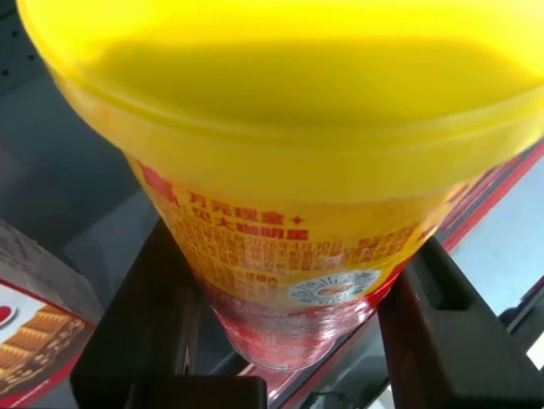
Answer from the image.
Input: Range to the spot at pixel (338, 309)?
Output: 76 millimeters
Input: What depth would a depth sensor at the camera report for the spot at pixel (278, 174)?
Output: 36 millimeters
Input: Let me know the depth of the spot at pixel (273, 284).
Output: 63 millimeters
Input: How far off is the spot at pixel (10, 316) from whoever took this picture?
Output: 156 millimeters
